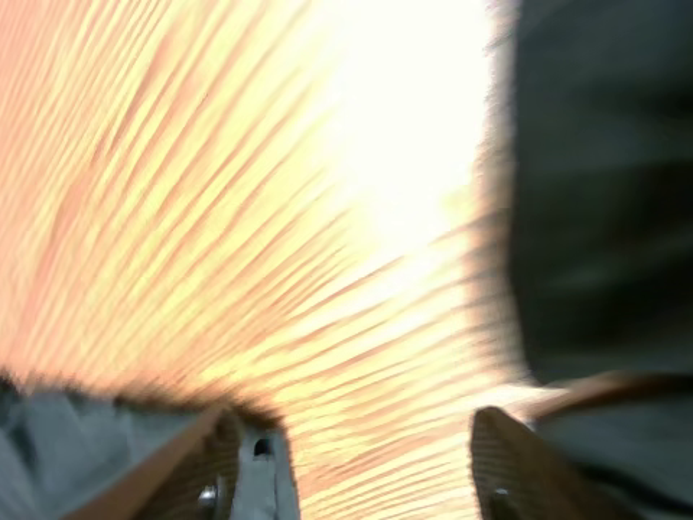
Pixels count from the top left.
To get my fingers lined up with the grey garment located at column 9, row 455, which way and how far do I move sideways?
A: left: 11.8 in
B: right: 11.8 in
A
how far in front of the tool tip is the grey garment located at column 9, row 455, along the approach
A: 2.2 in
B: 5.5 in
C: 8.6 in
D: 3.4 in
C
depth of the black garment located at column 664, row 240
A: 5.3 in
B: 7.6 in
A
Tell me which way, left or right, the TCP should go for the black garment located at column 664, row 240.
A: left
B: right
B
